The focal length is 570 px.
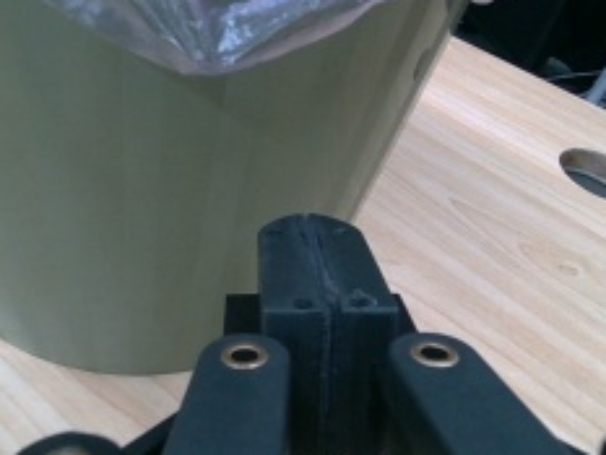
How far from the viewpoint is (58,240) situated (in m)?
0.137

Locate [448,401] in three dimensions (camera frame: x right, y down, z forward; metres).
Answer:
(0.016, 0.019, 0.064)

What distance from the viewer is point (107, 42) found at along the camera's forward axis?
3.57 inches

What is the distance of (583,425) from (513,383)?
0.087ft

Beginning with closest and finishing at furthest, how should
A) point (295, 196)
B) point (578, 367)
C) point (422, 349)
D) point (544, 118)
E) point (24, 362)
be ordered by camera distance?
point (422, 349) → point (295, 196) → point (24, 362) → point (578, 367) → point (544, 118)

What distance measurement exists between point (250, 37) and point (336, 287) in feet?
0.128

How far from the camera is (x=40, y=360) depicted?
181mm

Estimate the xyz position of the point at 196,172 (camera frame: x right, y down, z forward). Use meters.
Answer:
(-0.025, -0.012, 0.128)

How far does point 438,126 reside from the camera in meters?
0.342

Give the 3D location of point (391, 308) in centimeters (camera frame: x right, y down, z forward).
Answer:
(1.2, 1.1, 8.1)

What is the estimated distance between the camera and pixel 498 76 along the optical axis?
40.7 cm

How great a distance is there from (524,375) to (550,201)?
0.397ft

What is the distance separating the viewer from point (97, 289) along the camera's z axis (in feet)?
0.499

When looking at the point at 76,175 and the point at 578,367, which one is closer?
the point at 76,175

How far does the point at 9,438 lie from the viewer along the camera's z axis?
0.162 meters

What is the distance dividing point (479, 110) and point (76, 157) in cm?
30.1

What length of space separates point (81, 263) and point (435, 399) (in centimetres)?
10.8

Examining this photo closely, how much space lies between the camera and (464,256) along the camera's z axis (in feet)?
0.866

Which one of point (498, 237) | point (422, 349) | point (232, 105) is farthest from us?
point (498, 237)

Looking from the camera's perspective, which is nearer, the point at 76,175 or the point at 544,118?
the point at 76,175

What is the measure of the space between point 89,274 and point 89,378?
2.08 inches

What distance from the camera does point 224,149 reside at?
12.5cm

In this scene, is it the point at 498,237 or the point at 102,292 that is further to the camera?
the point at 498,237
